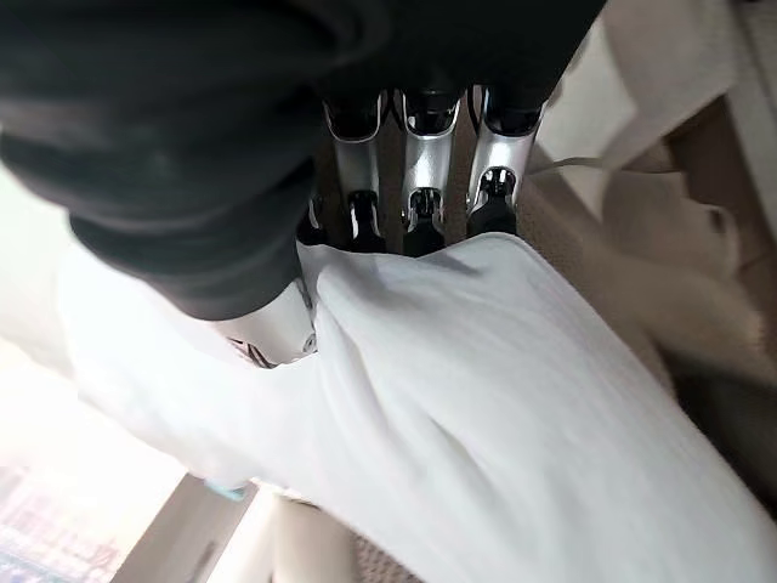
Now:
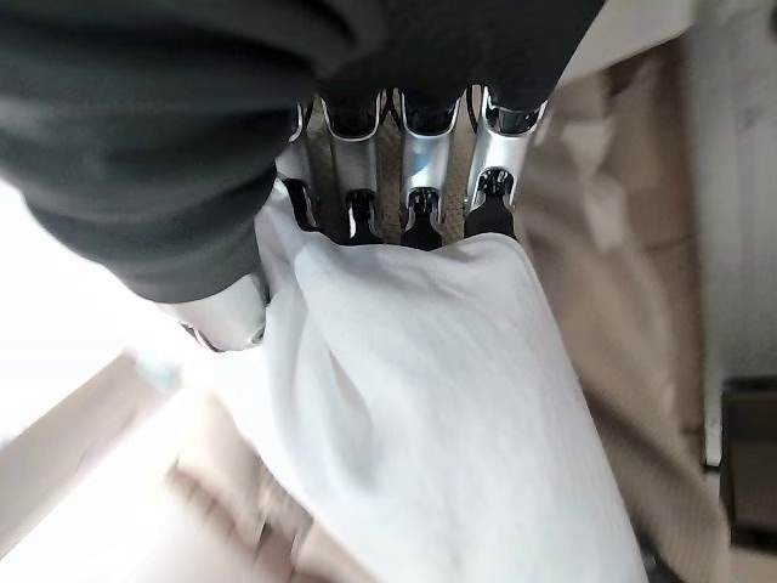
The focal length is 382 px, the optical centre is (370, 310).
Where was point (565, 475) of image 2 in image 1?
[612, 392]
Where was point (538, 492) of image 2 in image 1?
[592, 411]
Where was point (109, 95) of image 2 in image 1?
on the gripper
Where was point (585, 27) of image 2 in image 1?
on the gripper
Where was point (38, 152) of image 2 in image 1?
on the gripper
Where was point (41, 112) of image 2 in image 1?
on the gripper
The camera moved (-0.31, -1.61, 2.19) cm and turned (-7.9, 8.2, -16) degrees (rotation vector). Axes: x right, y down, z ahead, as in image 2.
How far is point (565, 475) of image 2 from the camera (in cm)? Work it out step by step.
Match in image 1: (612, 392)
Lens distortion: small
With the camera's turn undone = (612, 392) rotated by (7.9, -8.2, 16) degrees = (515, 385)
Parallax in y = 385 - 475 = -90 px
Pixels from centre = 385 - 310 = 75 px
Depth = (focal length · move down - pixels from centre · move ahead) / parallax = (382 · (-1.61) - 75 · 2.19) / (-90) = (-615.02 - 164.25) / (-90) = -779.27 / (-90) = 8.7 cm
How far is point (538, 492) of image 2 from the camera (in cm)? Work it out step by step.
Match in image 1: (592, 411)
Lens distortion: small
With the camera's turn undone = (592, 411) rotated by (7.9, -8.2, 16) degrees = (493, 397)
Parallax in y = 397 - 492 = -95 px
Pixels from centre = 397 - 310 = 87 px
Depth = (focal length · move down - pixels from centre · move ahead) / parallax = (382 · (-1.61) - 87 · 2.19) / (-95) = (-615.02 - 190.53) / (-95) = -805.55 / (-95) = 8.5 cm
